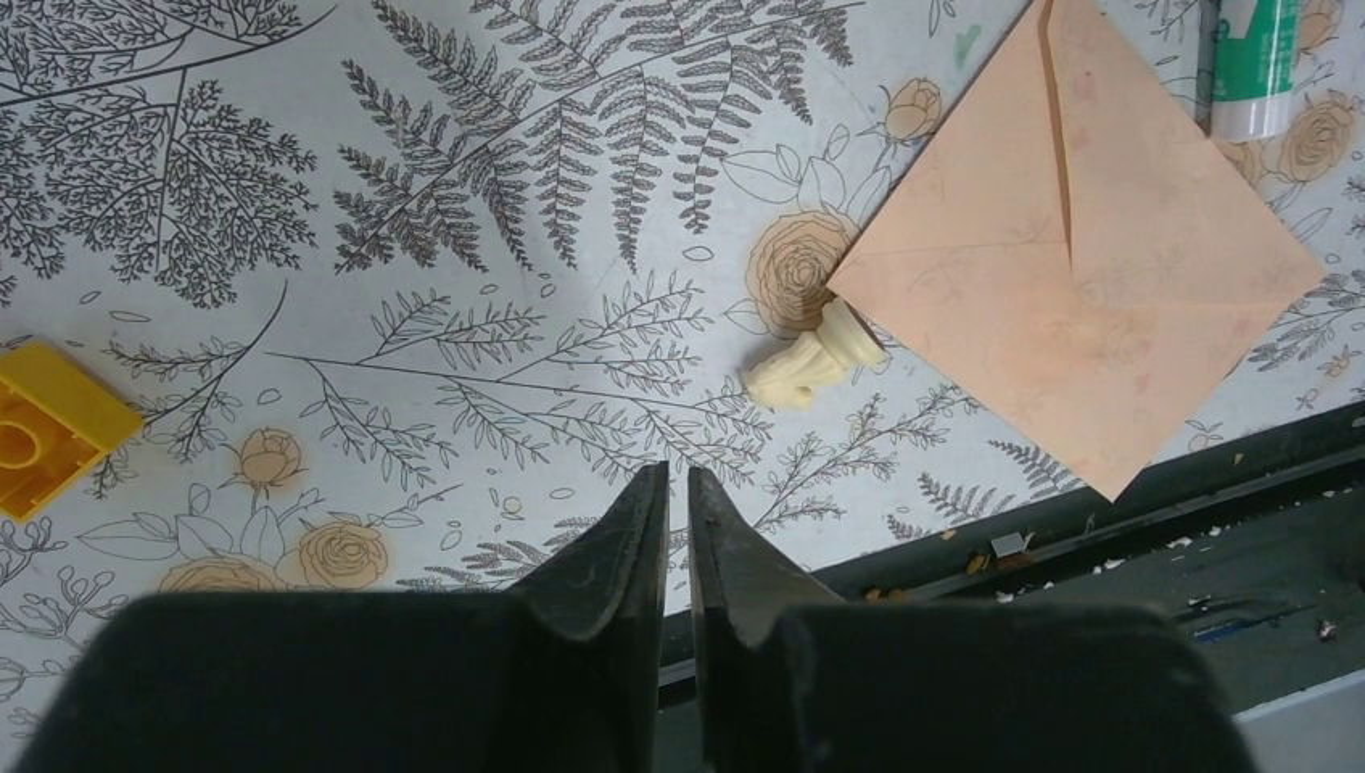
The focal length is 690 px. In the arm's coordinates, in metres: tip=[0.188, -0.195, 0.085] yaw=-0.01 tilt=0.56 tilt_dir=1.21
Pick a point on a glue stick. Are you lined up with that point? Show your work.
Glue stick: pixel (1257, 73)
Spot straight below the gripper: (627, 372)
Gap right in the image ≈ 0.191 m
Gap up in the image ≈ 0.089 m
Image right, in the arm's axes = (cos(yaw), sin(yaw)) = (cos(-0.01), sin(-0.01)) = (1.000, -0.010)
Image up, in the arm's axes = (-sin(yaw), cos(yaw)) = (0.010, 1.000)
Move = gap right · image right + gap up · image up = 0.191 · (1.000, -0.010) + 0.089 · (0.010, 1.000) = (0.192, 0.087) m
Goal = tip + move = (0.188, -0.195) + (0.192, 0.087) = (0.380, -0.108) m
Distance to move = √(0.192² + 0.087²) = 0.211 m
Lined up (within 0.02 m)? 0.211 ≥ 0.02, so no
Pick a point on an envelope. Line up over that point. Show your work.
Envelope: pixel (1077, 264)
Spot straight below the gripper: (627, 372)
Gap right in the image ≈ 0.152 m
Gap up in the image ≈ 0.031 m
Image right, in the arm's axes = (cos(yaw), sin(yaw)) = (cos(-0.01), sin(-0.01)) = (1.000, -0.010)
Image up, in the arm's axes = (-sin(yaw), cos(yaw)) = (0.010, 1.000)
Move = gap right · image right + gap up · image up = 0.152 · (1.000, -0.010) + 0.031 · (0.010, 1.000) = (0.152, 0.029) m
Goal = tip + move = (0.188, -0.195) + (0.152, 0.029) = (0.340, -0.166) m
Distance to move = √(0.152² + 0.029²) = 0.155 m
Already lined up (within 0.02 m)? 0.155 ≥ 0.02, so no
